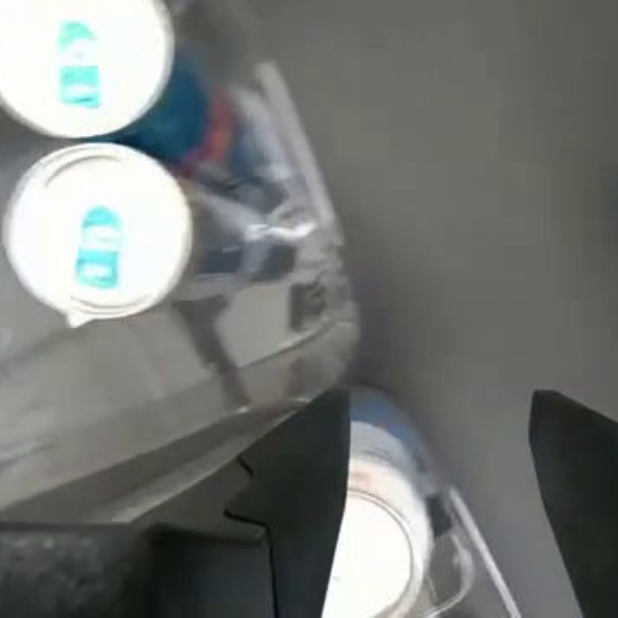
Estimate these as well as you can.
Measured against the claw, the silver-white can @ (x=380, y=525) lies left.
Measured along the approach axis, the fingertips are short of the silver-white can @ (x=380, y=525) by 2.2 in.
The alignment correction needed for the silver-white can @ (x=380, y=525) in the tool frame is 0.5 in to the left and 3.1 in down.
